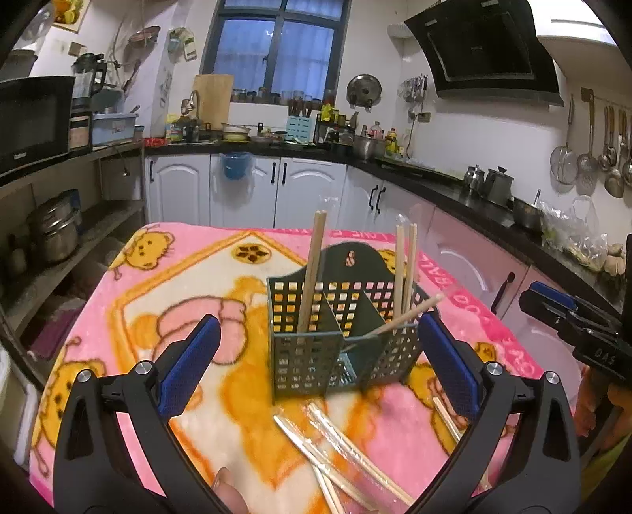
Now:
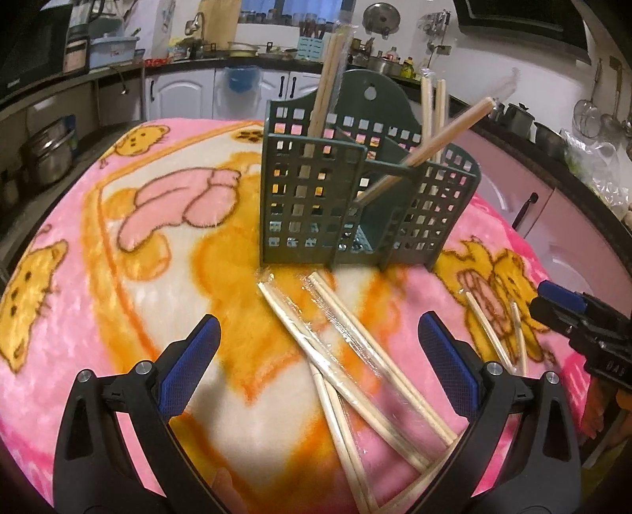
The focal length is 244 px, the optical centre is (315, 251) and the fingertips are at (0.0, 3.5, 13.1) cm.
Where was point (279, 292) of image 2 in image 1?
[288, 421]
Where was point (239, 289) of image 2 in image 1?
[259, 418]
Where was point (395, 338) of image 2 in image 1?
[372, 443]
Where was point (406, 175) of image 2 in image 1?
[376, 340]
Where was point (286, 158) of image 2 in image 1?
[287, 347]
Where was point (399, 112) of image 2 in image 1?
[375, 268]
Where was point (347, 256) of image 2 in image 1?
[336, 388]
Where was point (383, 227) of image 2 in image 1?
[363, 363]
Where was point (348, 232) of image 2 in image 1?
[338, 363]
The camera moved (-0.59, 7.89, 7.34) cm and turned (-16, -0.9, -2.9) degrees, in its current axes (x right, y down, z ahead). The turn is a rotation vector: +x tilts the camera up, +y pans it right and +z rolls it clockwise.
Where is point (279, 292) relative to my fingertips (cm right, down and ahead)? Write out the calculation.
Match in image 1: (288, 421)
Lens distortion: too large to triangulate
Estimated depth ≈ 17.1 cm
Right of the camera = (x - centre x) × depth / focal length = (279 - 315) × 17.1 / 244 = -2.5 cm
Down from the camera = (y - centre y) × depth / focal length = (292 - 251) × 17.1 / 244 = 2.9 cm
Offset = (right, down, depth) - fingertips = (-2.5, 2.9, 17.1) - (0.0, 3.5, 13.1) = (-2.5, -0.6, 4.0) cm
Is that point where the fingertips would close? no
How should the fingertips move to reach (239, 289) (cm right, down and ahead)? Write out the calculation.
Match in image 1: (259, 418)
Lens distortion: too large to triangulate
Estimated depth ≈ 17.5 cm
Right of the camera ≈ -5.7 cm
Down from the camera ≈ 2.9 cm
Offset = (right, down, depth) - fingertips = (-5.7, 2.9, 17.5) - (0.0, 3.5, 13.1) = (-5.7, -0.6, 4.4) cm
Is that point where the fingertips would close? no
